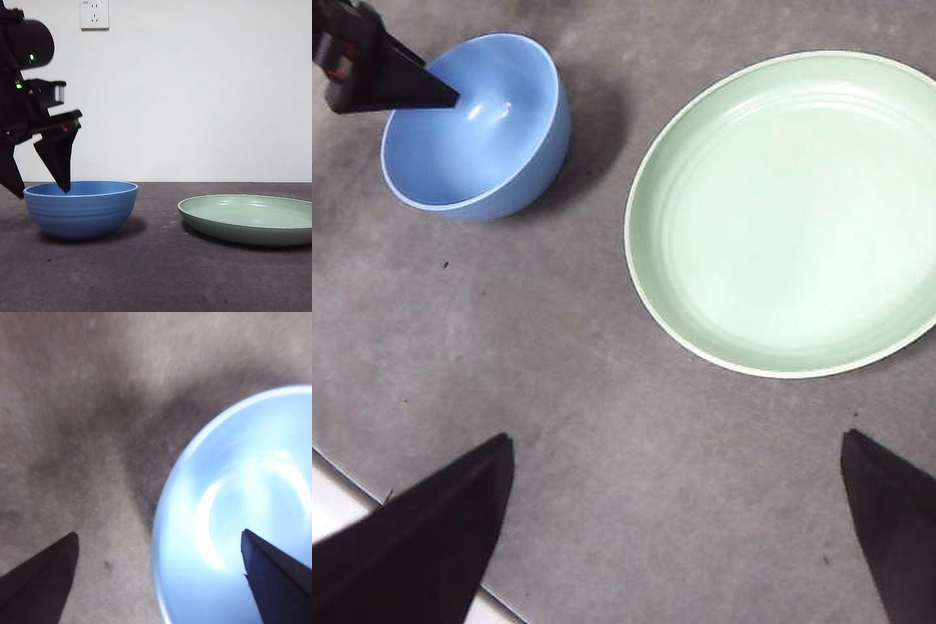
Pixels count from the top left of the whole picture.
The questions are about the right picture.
Need to know: does aligning with the plate at pixel x=810, y=210 require a leftward move of the jaws? Write 1 for yes and 0 for no.
0
Find: distance between gripper tips and the bowl at pixel x=479, y=124.
384 mm
How far must you still advance to be level with the plate at pixel x=810, y=210?
236 mm
How big a vertical shift, in the end effector's frame, aims the gripper at the plate at pixel x=810, y=210?
up by 3 mm
